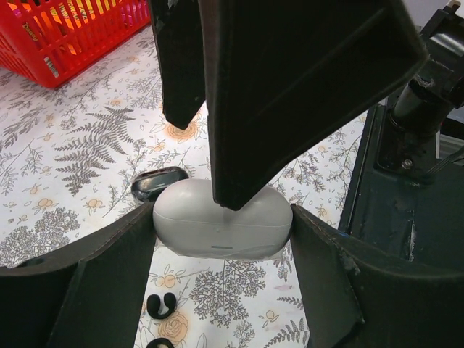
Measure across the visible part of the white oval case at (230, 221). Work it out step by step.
True size ≈ 6.3 cm
Edges: (153, 213), (290, 228)
Size in the image = √((290 − 153)² + (228 − 213)²) = 138 px
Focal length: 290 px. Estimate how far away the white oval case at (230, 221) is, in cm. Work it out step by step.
Distance = focal length × true size / size in the image = 290 × 6.3 / 138 = 13.2 cm
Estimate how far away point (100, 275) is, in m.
0.08
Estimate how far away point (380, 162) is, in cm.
36.2
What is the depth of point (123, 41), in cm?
53.3
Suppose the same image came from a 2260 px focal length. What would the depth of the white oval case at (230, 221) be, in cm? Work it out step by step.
Distance = focal length × true size / size in the image = 2260 × 6.3 / 138 = 103.2 cm
